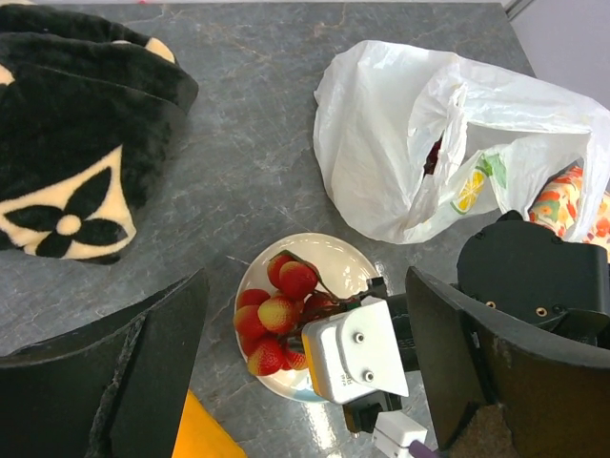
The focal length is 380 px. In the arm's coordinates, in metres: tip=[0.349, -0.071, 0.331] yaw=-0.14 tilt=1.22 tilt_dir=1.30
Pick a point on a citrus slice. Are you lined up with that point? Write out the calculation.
Citrus slice: at (469, 191)
Where the gripper would land if lowered vertically: (220, 326)
Gap right in the image: about 0.290 m
Gap up in the image: about 0.167 m
Image right, in the arm's axes = (cos(yaw), sin(yaw)) = (cos(-0.14), sin(-0.14)) = (0.990, -0.140)
Image up, in the arm's axes = (-sin(yaw), cos(yaw)) = (0.140, 0.990)
Move = gap right * image right + gap up * image up = 0.290 * (0.990, -0.140) + 0.167 * (0.140, 0.990) = (0.310, 0.125) m
New position = tip + move = (0.349, -0.071) + (0.310, 0.125) = (0.659, 0.054) m
Length of the move = sqrt(0.310^2 + 0.125^2) = 0.334 m
Lined up (within 0.02 m)? 0.334 >= 0.02, so no
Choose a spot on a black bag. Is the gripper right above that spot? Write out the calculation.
Black bag: at (76, 143)
Where the gripper would land if lowered vertically: (220, 326)
Gap right in the image: about -0.158 m
Gap up in the image: about 0.163 m
Image right, in the arm's axes = (cos(yaw), sin(yaw)) = (cos(-0.14), sin(-0.14)) = (0.990, -0.140)
Image up, in the arm's axes = (-sin(yaw), cos(yaw)) = (0.140, 0.990)
Move = gap right * image right + gap up * image up = -0.158 * (0.990, -0.140) + 0.163 * (0.140, 0.990) = (-0.134, 0.183) m
New position = tip + move = (0.349, -0.071) + (-0.134, 0.183) = (0.215, 0.112) m
Length of the move = sqrt((-0.134)^2 + 0.183^2) = 0.227 m
Lined up (within 0.02 m)? 0.227 >= 0.02, so no
